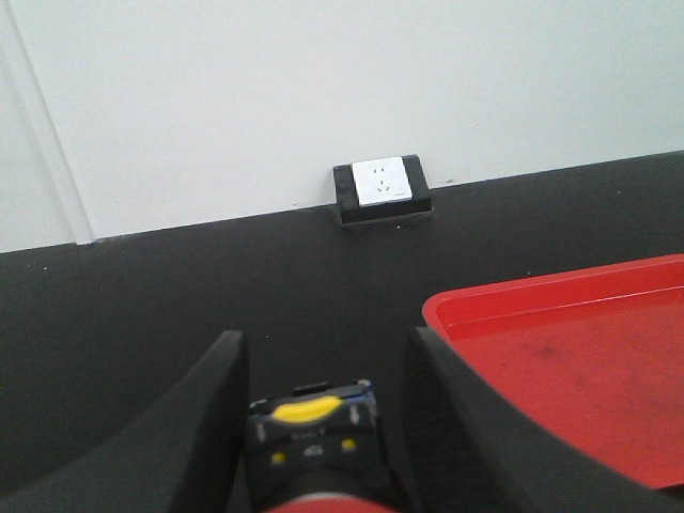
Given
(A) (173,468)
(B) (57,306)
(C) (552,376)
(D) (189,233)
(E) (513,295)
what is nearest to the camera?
(A) (173,468)

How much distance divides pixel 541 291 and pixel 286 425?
1.756 ft

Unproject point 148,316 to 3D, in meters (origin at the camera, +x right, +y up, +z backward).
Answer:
(-0.233, -0.106, -0.673)

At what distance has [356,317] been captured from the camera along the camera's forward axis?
0.617m

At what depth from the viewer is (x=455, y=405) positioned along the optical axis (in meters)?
0.086

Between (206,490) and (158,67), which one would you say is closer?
(206,490)

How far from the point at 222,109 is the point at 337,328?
16.69 inches

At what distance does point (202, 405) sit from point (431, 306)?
0.503m

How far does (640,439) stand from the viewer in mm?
423

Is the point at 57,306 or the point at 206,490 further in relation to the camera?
the point at 57,306

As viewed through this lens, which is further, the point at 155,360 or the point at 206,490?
the point at 155,360

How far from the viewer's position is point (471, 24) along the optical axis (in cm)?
81.8

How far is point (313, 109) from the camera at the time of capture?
0.852m

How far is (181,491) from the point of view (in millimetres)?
62

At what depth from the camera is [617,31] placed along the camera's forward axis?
0.846 metres

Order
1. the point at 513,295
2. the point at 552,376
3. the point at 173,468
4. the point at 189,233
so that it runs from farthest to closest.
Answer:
1. the point at 189,233
2. the point at 513,295
3. the point at 552,376
4. the point at 173,468

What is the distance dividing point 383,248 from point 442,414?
26.34 inches

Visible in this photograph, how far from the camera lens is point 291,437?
102 millimetres

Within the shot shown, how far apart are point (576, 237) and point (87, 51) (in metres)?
0.745

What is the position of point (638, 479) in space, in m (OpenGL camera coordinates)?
(0.207, -0.167, -0.360)

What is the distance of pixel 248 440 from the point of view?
108 mm

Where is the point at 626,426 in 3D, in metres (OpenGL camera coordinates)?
(0.240, -0.158, -0.435)

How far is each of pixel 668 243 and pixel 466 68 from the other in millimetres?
387
